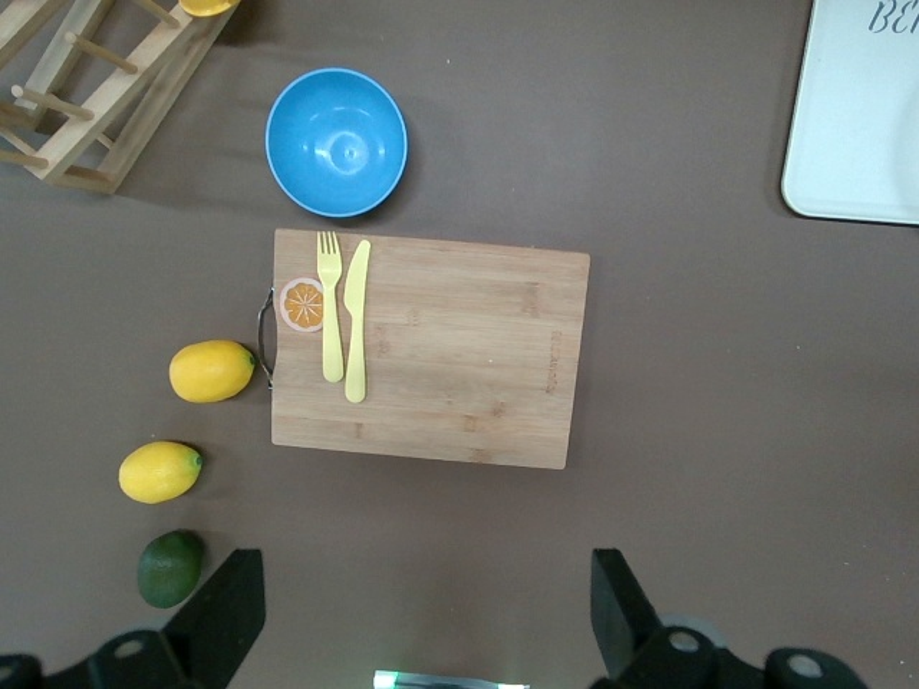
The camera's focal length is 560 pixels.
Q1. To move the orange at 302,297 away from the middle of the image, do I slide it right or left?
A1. left

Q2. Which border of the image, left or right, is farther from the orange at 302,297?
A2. right

